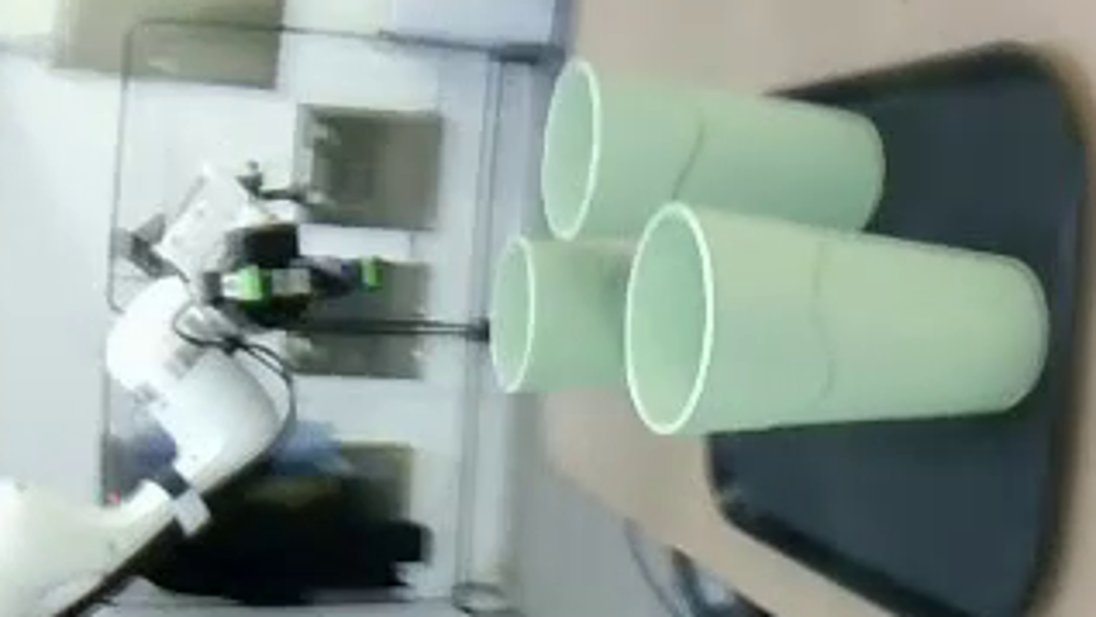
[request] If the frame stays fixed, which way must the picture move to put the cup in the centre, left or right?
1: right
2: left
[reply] 2
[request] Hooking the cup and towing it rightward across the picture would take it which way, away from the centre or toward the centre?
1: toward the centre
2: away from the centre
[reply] 2
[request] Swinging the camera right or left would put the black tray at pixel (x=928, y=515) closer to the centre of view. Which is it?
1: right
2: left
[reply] 1
